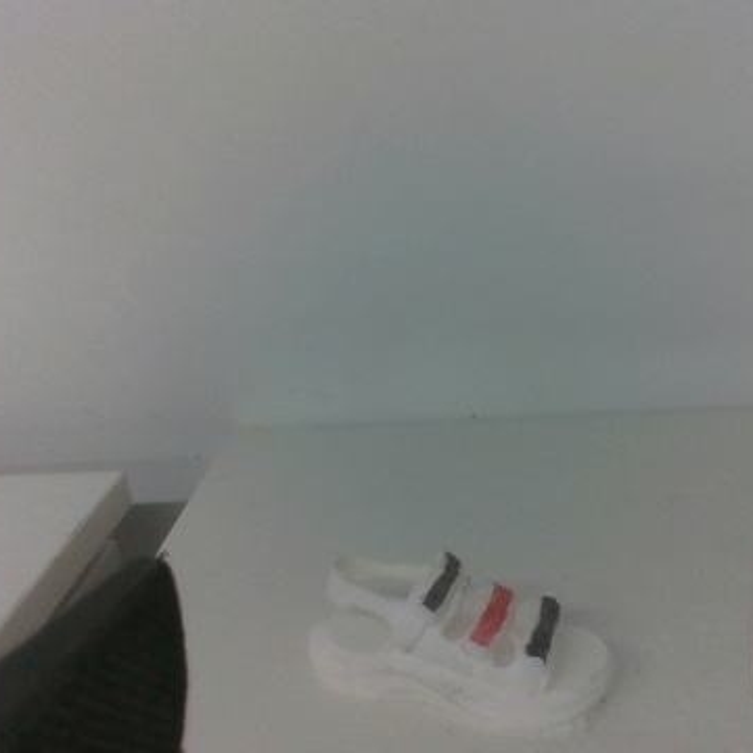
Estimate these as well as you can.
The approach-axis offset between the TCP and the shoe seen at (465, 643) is 213 millimetres.
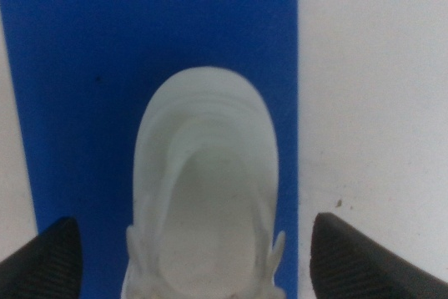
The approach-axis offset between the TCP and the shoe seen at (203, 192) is 13 millimetres.
